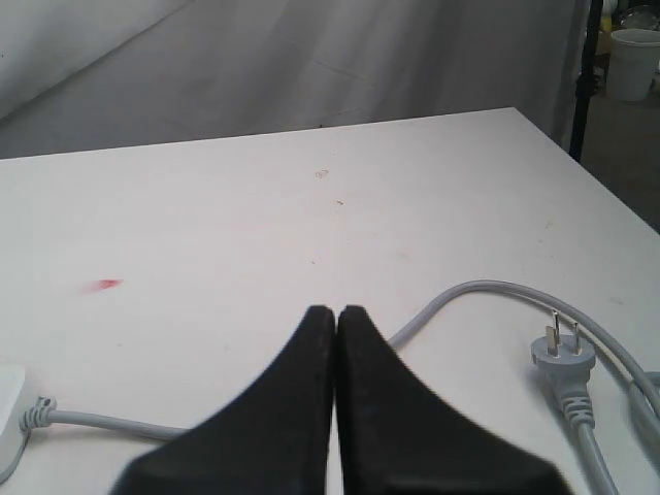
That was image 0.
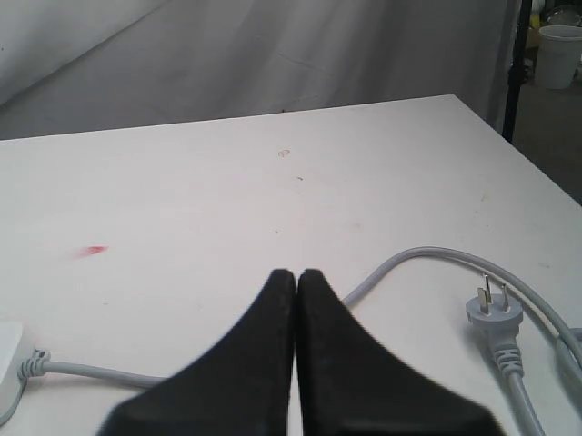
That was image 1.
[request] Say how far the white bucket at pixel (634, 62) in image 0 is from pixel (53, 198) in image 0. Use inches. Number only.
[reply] 85.8
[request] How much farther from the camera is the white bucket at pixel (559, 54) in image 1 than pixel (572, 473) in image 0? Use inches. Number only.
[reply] 68.8
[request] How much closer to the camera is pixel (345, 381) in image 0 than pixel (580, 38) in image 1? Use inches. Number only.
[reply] 74.2
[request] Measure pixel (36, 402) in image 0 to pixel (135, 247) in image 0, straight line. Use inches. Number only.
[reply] 7.1
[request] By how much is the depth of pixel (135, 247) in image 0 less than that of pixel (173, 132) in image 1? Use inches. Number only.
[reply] 6.8
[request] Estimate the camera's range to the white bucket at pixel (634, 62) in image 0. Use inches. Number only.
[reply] 79.4
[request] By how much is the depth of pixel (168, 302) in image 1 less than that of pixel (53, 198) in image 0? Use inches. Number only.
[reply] 7.6
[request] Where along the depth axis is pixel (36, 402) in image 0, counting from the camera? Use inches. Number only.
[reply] 12.3
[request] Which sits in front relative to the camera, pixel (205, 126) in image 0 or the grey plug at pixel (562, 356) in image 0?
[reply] grey plug at pixel (562, 356) in image 0
